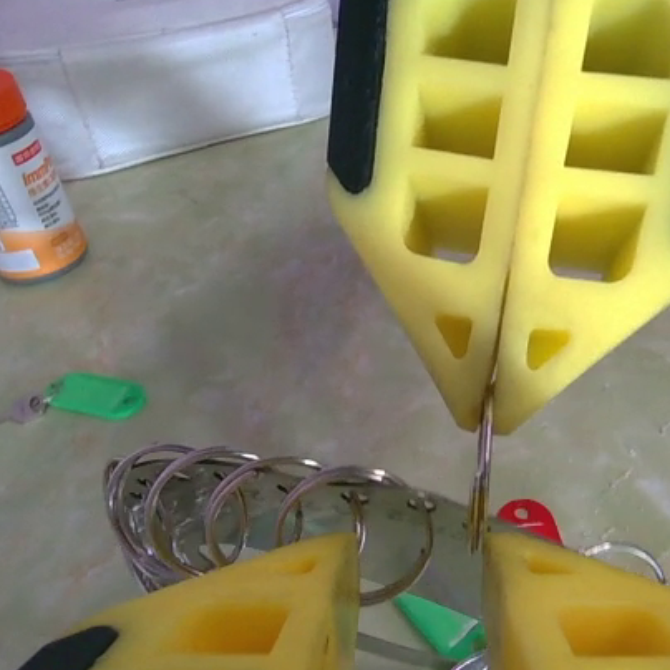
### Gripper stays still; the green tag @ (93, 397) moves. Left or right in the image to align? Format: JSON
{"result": "right"}

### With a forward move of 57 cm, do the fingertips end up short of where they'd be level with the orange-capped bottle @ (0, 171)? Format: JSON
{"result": false}

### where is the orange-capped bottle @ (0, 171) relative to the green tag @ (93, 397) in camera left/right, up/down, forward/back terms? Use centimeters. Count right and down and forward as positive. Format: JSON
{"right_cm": -6.2, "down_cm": -11.3, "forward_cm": 2.8}

